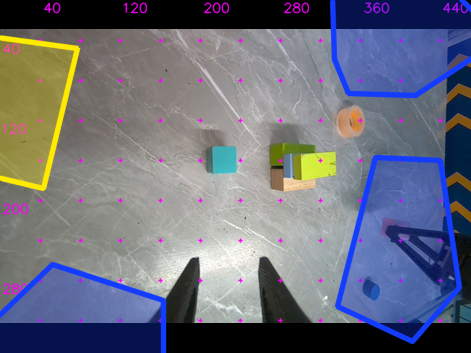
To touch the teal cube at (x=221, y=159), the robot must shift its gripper 0.8 centimeters to the left, 1.5 centimeters up and 11.7 centimeters forward.
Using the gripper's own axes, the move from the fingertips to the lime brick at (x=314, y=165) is 10.9 centimeters to the right, 0.4 centimeters up and 12.5 centimeters forward.
